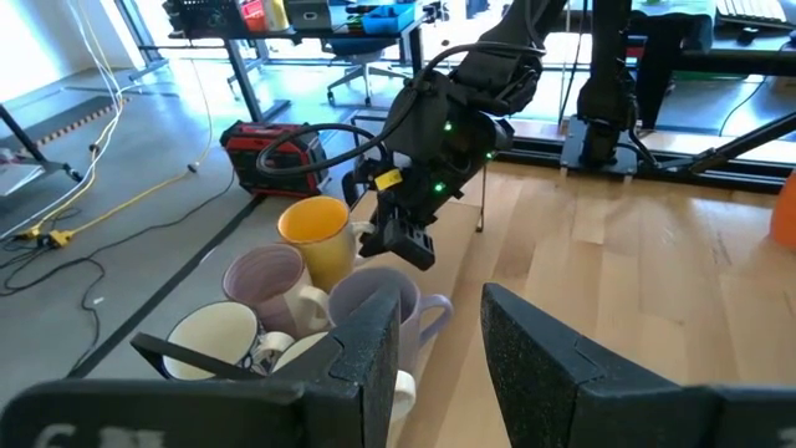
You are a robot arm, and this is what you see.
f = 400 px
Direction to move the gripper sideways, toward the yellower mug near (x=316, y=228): left.
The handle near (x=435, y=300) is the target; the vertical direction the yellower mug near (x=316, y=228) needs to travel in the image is down.
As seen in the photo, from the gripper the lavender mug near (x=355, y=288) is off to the left.
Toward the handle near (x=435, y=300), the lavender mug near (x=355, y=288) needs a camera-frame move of 80 mm to the right, 10 mm down and 16 mm back.
